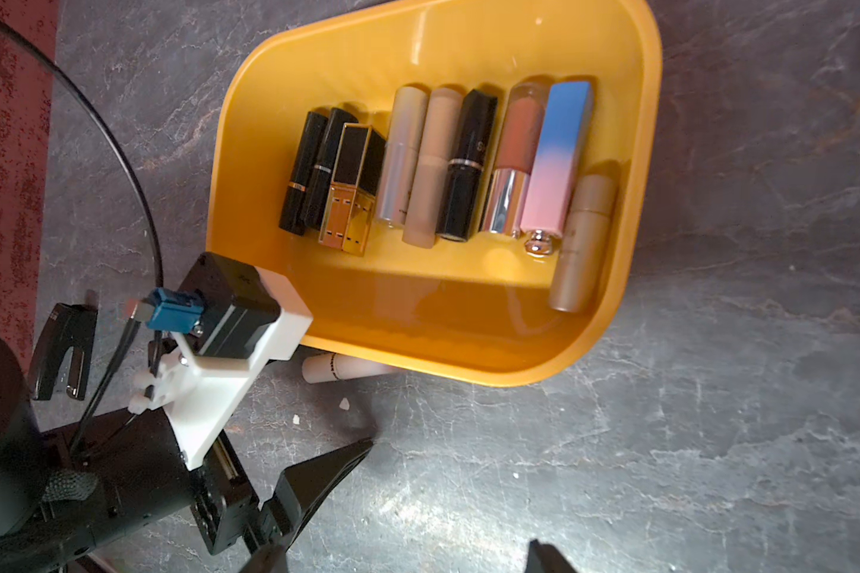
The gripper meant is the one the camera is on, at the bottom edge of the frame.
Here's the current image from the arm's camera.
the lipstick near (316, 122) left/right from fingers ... left by 6 centimetres
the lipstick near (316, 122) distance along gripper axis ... 25 centimetres
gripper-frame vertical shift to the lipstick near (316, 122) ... up by 9 centimetres
